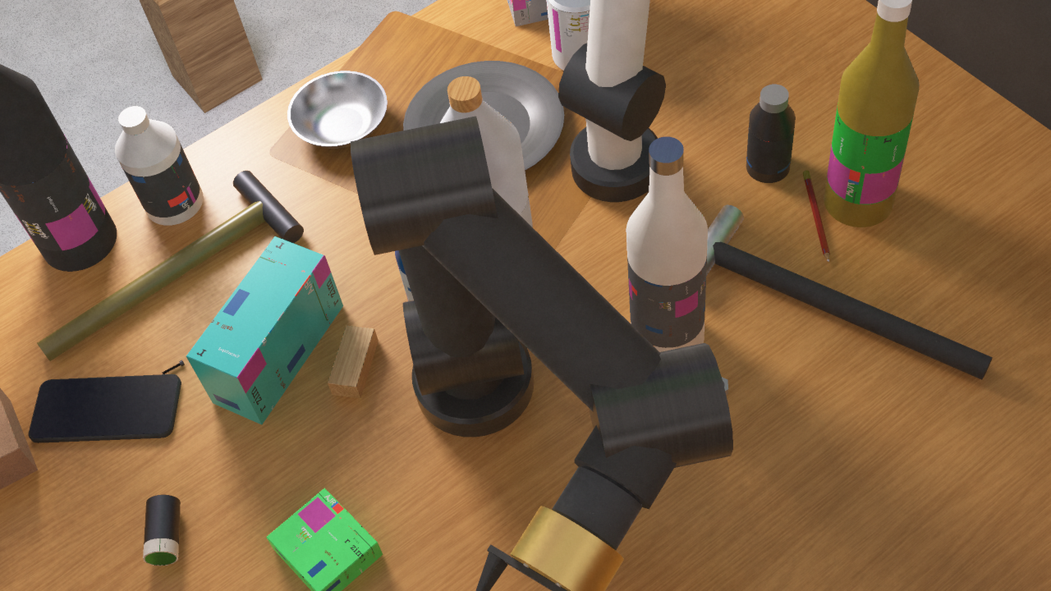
> Depth estimate for the bottle near [770, 135], please. Answer in metres. Format: JSON
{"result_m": 1.43}
> Work out how far pixel [832, 112] is from the camera's viewpoint. Answer in metres. Format: JSON
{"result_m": 1.55}
> Of the bowl near [337, 109] and the box near [324, 544], which is a longer way from the camera? Format: JSON
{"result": "bowl"}
> Depth to the battery near [162, 530], please. Answer in metres. Format: JSON
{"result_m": 1.28}
> how much further back is pixel [195, 128] compared to pixel [695, 173]
Answer in metres. Format: JSON
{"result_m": 1.36}
